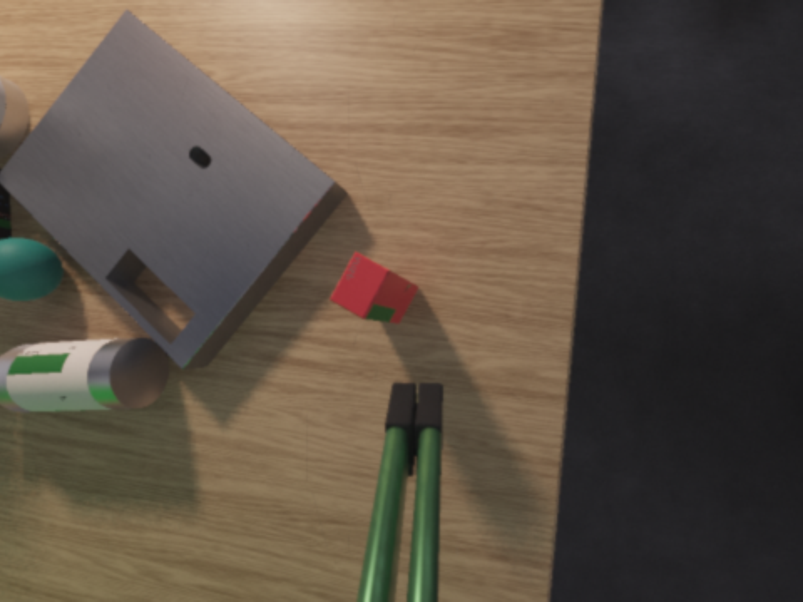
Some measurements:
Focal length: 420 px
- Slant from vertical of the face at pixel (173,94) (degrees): 90
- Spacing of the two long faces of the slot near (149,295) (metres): 0.025
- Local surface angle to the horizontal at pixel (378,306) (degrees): 89
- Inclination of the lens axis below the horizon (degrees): 75
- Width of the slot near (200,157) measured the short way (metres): 0.010
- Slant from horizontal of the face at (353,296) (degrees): 0
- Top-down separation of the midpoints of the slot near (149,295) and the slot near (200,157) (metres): 0.095
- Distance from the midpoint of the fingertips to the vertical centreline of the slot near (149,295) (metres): 0.198
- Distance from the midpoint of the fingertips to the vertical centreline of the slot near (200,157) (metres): 0.214
